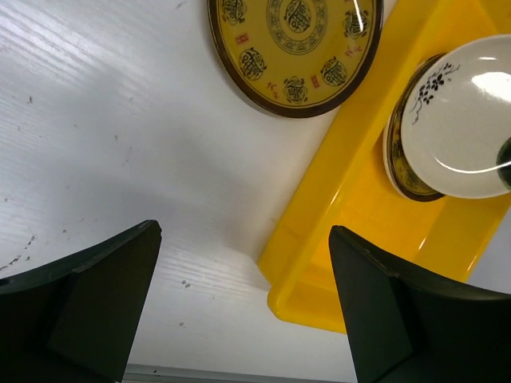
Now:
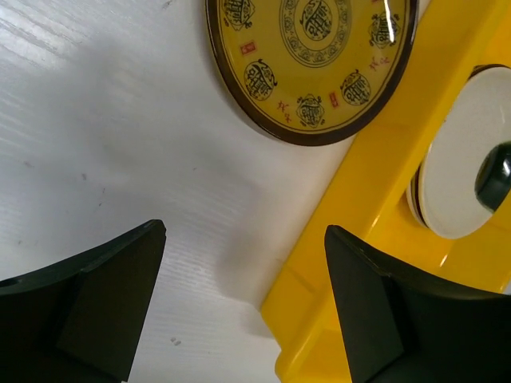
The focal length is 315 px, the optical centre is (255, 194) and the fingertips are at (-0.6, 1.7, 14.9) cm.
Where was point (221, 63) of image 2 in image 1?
[220, 50]
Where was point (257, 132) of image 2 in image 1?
[250, 106]
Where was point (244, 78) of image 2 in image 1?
[239, 62]
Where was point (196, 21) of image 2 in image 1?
[201, 17]
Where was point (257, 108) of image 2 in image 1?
[250, 86]
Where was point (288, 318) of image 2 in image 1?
[279, 262]
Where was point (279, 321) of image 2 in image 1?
[271, 267]
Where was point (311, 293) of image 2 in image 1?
[297, 239]
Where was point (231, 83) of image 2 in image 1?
[229, 66]
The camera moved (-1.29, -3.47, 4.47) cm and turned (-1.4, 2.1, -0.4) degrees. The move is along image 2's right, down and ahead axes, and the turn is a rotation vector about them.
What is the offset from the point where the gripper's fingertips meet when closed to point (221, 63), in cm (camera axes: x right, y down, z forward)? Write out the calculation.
In image 1: (220, 50)
Lens distortion: small
Without the rotation = (220, 50) rotated by (1.4, -2.1, 0.4) degrees = (209, 40)
Disparity in y = 40 - 63 = -23 px
Pixels from centre = 40 - 194 = -154 px
Depth = (focal length * move down - pixels from centre * move ahead) / disparity = (315 * (-3.47) - (-154) * 4.47) / (-23) = (-1093.05 - (-688.38)) / (-23) = -404.67 / (-23) = 17.6 cm
Right of the camera = (x - centre x) * depth / focal length = (221 - 255) * 17.6 / 315 = -1.9 cm
Down from the camera = (y - centre y) * depth / focal length = (63 - 194) * 17.6 / 315 = -7.3 cm
Offset = (right, down, depth) - fingertips = (-1.9, -7.3, 17.6) - (-0.6, 1.7, 14.9) = (-1.3, -9.0, 2.7) cm
Between the fingers? no
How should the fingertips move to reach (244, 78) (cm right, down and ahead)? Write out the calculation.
In image 1: (239, 62)
Lens distortion: small
Without the rotation = (239, 62) rotated by (1.4, -2.1, 0.4) degrees = (228, 52)
Disparity in y = 52 - 78 = -26 px
Pixels from centre = 52 - 194 = -142 px
Depth = (focal length * move down - pixels from centre * move ahead) / disparity = (315 * (-3.47) - (-142) * 4.47) / (-26) = (-1093.05 - (-634.74)) / (-26) = -458.31 / (-26) = 17.6 cm
Right of the camera = (x - centre x) * depth / focal length = (244 - 255) * 17.6 / 315 = -0.6 cm
Down from the camera = (y - centre y) * depth / focal length = (78 - 194) * 17.6 / 315 = -6.5 cm
Offset = (right, down, depth) - fingertips = (-0.6, -6.5, 17.6) - (-0.6, 1.7, 14.9) = (0.0, -8.2, 2.7) cm
Between the fingers? no
